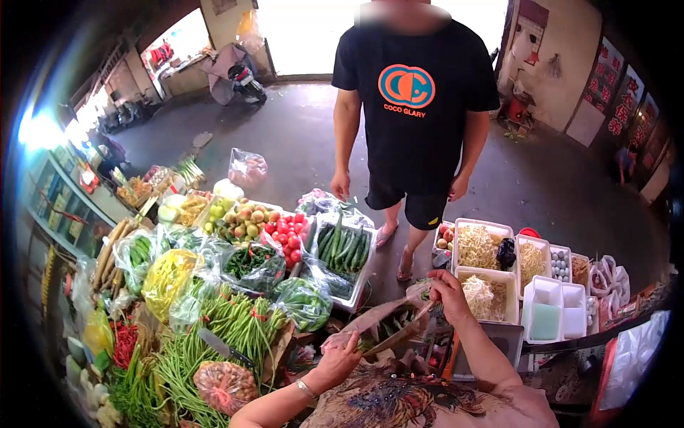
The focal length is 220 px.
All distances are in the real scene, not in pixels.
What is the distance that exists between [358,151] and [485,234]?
121.2cm

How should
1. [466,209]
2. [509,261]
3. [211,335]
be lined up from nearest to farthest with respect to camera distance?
[211,335] → [509,261] → [466,209]

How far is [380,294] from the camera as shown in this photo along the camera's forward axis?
1467 mm

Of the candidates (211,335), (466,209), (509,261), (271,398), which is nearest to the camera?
(271,398)

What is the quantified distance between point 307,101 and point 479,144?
8.520 ft

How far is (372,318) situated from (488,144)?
2311 millimetres

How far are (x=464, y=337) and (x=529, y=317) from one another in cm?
67.6

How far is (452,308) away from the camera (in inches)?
15.30

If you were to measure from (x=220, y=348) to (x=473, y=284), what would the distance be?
1.067m

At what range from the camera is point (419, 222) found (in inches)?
41.35

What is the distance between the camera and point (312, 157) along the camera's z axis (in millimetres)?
2077

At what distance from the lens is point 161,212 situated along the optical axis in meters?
1.364

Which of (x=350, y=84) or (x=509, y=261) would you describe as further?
(x=509, y=261)

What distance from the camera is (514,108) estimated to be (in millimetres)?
2007

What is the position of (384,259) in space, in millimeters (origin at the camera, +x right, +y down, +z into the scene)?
(248, 326, 1575)

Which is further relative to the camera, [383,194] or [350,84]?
[383,194]

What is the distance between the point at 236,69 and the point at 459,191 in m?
3.489

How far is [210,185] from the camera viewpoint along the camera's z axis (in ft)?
6.875

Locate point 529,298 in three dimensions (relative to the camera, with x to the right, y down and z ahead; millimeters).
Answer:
(829, 389, 703)

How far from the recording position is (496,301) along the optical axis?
2.885ft

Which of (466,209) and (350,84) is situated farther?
(466,209)

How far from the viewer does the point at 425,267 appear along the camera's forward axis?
1.521m

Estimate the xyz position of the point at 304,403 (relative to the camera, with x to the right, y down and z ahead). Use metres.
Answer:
(-0.092, 0.378, 0.310)
